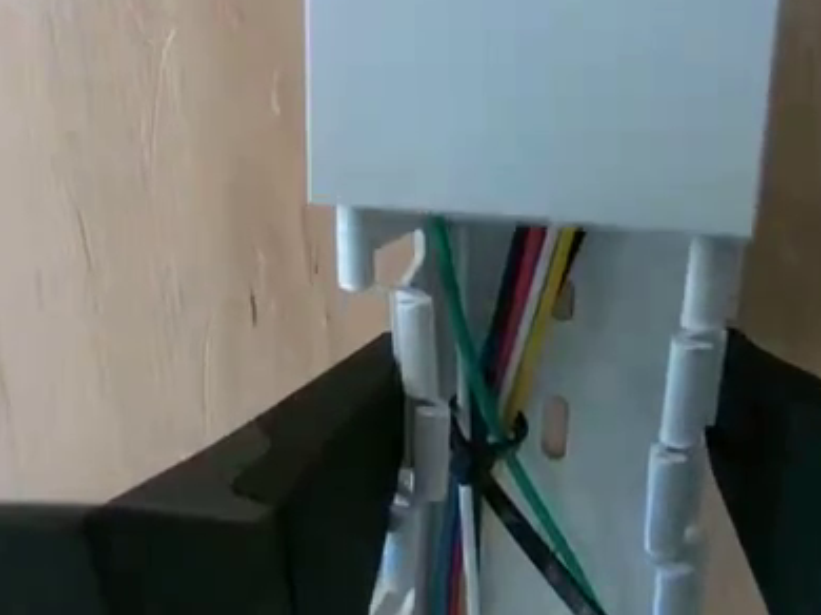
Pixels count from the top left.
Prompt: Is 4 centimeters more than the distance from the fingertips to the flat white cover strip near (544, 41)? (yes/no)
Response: No.

